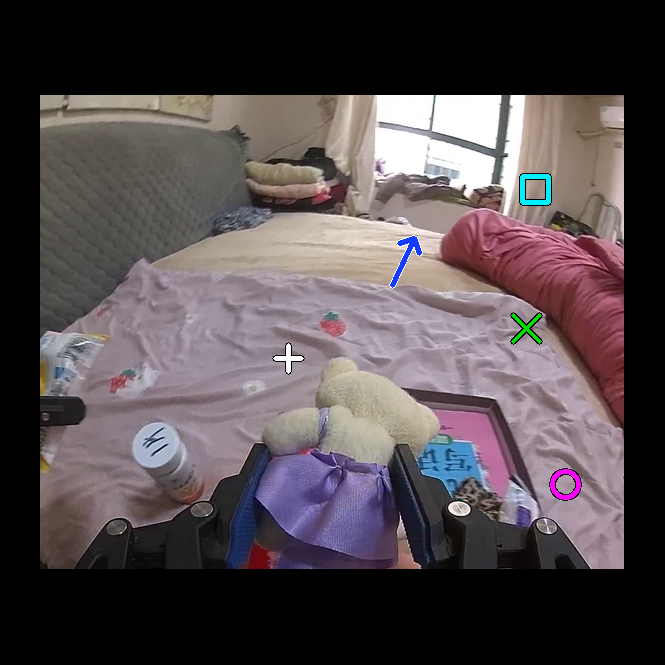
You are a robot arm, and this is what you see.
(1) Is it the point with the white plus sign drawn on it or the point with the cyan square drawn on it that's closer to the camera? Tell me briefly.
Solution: Going with the point with the white plus sign drawn on it.
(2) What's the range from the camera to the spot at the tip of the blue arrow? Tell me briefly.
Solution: Maybe 145.9cm.
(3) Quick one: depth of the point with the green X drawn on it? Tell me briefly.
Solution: 68.3cm from the camera.
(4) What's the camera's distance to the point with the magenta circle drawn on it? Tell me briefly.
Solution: Somewhere near 28.9cm.
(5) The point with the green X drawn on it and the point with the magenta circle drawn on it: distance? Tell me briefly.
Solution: Approximately 49.0cm.
